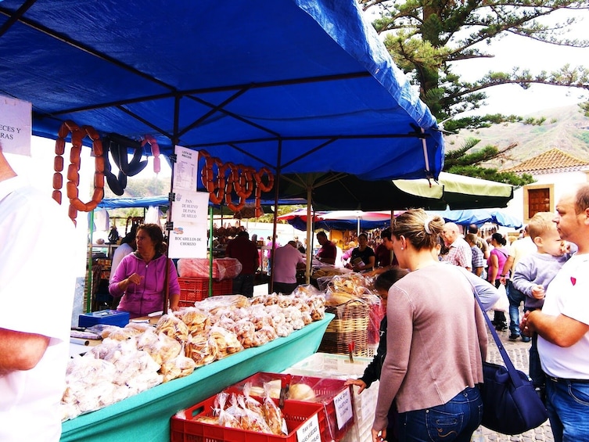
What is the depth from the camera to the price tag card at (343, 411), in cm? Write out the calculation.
Edge pixels: (348, 387), (339, 429)
Actual size across the view ≈ 26.7 cm
Size in pixels = √((348 - 339)² + (429 - 387)²) = 43 px
Focal length ≈ 420 px
Depth = focal length · actual size / size in pixels = 420 · 26.7 / 43 = 260.8 cm
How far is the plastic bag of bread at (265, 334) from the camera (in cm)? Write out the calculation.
Edge pixels: (258, 338), (275, 331)
Actual size across the view ≈ 12.5 cm
Size in pixels = √((275 - 258)² + (338 - 331)²) = 18 px
Depth = focal length · actual size / size in pixels = 420 · 12.5 / 18 = 291.7 cm
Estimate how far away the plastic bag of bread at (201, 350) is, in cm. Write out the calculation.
Edge pixels: (201, 332), (201, 366)
Actual size across the view ≈ 18.8 cm
Size in pixels = 366 - 332 = 34 px
Depth = focal length · actual size / size in pixels = 420 · 18.8 / 34 = 232.2 cm
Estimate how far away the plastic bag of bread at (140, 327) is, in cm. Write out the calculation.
Edge pixels: (124, 327), (154, 329)
Actual size across the view ≈ 18.5 cm
Size in pixels = √((154 - 124)² + (329 - 327)²) = 30 px
Depth = focal length · actual size / size in pixels = 420 · 18.5 / 30 = 259.0 cm
